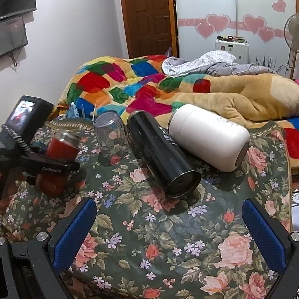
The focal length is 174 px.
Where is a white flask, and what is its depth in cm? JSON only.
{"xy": [209, 140], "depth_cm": 26.9}
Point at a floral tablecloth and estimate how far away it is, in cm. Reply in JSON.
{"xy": [172, 246], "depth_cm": 22.0}
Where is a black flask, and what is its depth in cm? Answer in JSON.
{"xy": [161, 153], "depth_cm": 26.8}
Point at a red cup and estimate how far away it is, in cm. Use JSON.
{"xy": [60, 150], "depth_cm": 26.5}
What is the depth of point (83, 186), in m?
0.310
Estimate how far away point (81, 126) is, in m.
0.616
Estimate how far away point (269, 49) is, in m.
1.549
